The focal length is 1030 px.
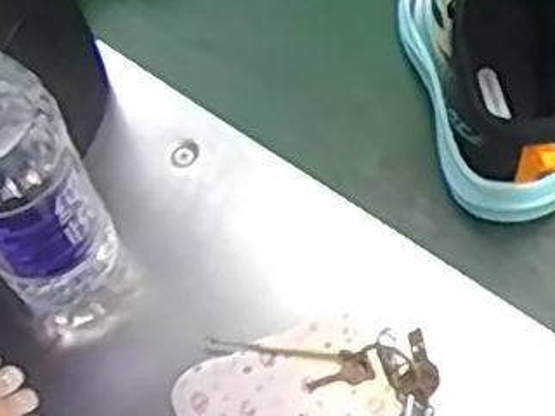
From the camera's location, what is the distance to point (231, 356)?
53.9 cm

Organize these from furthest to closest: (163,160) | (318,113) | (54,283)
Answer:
(318,113)
(163,160)
(54,283)

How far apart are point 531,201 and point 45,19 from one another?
0.284 meters

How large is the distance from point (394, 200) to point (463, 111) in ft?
0.238

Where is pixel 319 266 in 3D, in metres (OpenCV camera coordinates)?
(0.023, 0.031, 0.553)

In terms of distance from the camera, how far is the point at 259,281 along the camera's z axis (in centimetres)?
55.3

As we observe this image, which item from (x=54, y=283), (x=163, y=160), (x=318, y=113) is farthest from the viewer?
(x=318, y=113)

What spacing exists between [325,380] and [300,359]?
1.7 centimetres

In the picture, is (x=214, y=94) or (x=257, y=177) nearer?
(x=257, y=177)

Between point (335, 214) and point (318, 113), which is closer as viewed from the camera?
point (335, 214)

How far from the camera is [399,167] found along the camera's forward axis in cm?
61.0

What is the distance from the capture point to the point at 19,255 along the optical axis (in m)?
0.483

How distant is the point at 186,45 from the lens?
68.0 centimetres

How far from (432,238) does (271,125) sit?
0.137 m

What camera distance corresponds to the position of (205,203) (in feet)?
1.897

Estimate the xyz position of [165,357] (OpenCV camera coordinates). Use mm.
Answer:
(-60, 80, 547)

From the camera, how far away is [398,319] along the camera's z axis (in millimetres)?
547

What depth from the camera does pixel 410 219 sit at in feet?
1.959

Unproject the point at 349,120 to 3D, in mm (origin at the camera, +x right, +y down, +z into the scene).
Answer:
(45, -54, 637)

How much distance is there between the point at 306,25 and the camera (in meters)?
0.667

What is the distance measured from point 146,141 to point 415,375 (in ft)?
0.670

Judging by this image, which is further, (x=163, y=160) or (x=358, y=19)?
(x=358, y=19)

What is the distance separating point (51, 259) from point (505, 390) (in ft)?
0.798
